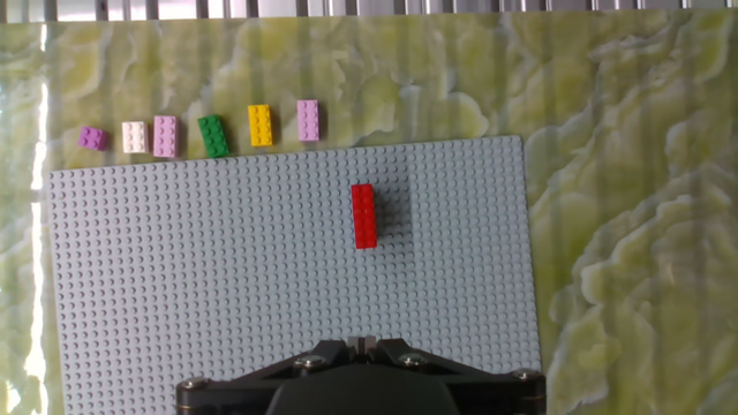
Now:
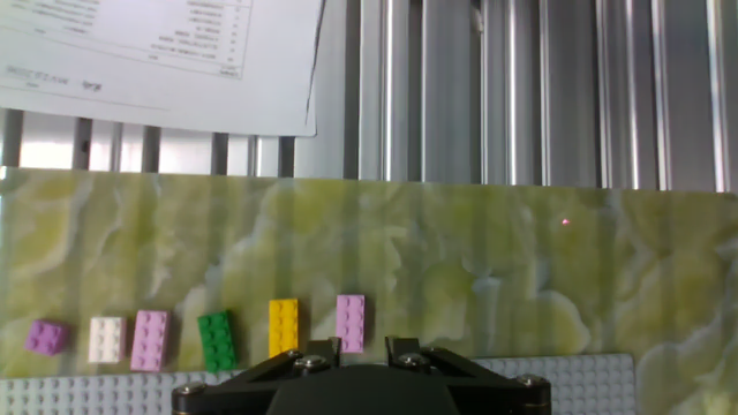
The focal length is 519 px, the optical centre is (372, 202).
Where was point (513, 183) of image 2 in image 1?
[428, 12]
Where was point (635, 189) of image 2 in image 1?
[523, 11]
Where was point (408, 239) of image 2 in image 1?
[349, 60]
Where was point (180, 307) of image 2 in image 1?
[185, 115]
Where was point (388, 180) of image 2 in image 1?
[331, 15]
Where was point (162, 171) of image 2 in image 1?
[161, 18]
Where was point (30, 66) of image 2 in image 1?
out of view
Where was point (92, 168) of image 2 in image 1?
[111, 19]
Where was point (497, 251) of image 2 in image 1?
[417, 65]
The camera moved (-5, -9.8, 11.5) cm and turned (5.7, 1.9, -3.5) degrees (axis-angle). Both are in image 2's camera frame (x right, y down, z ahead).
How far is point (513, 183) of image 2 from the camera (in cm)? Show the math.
Same point in image 1: (428, 12)
Lens distortion: small
Corrected for the turn = (428, 12) rotated by (-5.7, -1.9, 3.5) degrees = (419, 72)
Disparity in y = 72 - 183 = -111 px
Pixels from centre = 72 - 202 = -130 px
Depth = (focal length · move down - pixels from centre · move ahead) / disparity = (519 · (-9.8) - (-130) · 11.5) / (-111) = (-5086.2 - (-1495)) / (-111) = -3591.2 / (-111) = 32.4 cm
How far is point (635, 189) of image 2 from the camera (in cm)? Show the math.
Same point in image 1: (523, 11)
Lens distortion: small
Corrected for the turn = (523, 11) rotated by (-5.7, -1.9, 3.5) degrees = (510, 78)
Disparity in x = 510 - 635 = -125 px
Pixels from centre = 510 - 372 = 138 px
Depth = (focal length · move right - pixels from centre · move ahead) / disparity = (519 · (-5) - 138 · 11.5) / (-125) = (-2595 - 1587) / (-125) = -4182 / (-125) = 33.5 cm
